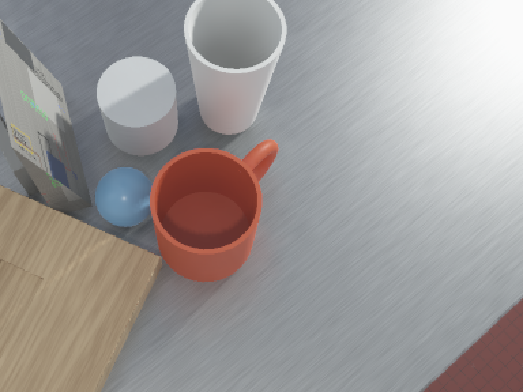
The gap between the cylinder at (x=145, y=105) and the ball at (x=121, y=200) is 2.1 cm.
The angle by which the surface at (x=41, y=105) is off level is 77°.
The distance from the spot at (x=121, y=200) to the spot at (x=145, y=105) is 7.0 cm.
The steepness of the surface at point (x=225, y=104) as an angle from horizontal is 85°.
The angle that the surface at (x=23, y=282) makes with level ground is 0°.
